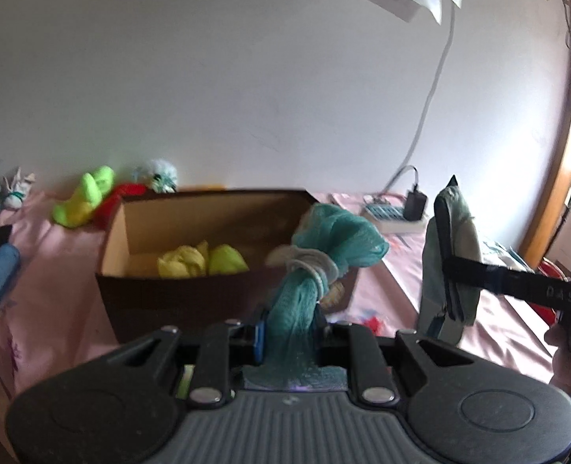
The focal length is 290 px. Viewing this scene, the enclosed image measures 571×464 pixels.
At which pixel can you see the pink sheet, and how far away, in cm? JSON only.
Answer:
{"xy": [47, 244], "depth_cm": 42.8}

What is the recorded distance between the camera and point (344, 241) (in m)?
0.144

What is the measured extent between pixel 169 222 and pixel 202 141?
0.957 feet

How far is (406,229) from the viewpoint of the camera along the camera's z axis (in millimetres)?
639

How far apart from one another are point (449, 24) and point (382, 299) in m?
0.831

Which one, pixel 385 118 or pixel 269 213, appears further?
pixel 385 118

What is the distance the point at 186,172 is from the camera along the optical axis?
0.687m

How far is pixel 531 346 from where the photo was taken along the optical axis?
0.337m

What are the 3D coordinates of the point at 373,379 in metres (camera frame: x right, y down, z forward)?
(0.022, 0.037, 0.065)

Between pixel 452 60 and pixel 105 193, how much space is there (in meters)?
1.014

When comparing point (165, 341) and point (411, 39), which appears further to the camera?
point (411, 39)

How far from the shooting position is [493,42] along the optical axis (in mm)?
662

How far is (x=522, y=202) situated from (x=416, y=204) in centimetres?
98.2

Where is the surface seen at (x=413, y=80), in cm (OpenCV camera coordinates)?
(35.8, -43.2, 69.6)

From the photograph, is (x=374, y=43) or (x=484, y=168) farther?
(x=484, y=168)

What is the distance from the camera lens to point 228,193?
18.37 inches

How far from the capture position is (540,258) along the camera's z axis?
1.253 meters

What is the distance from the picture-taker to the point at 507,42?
0.666 meters
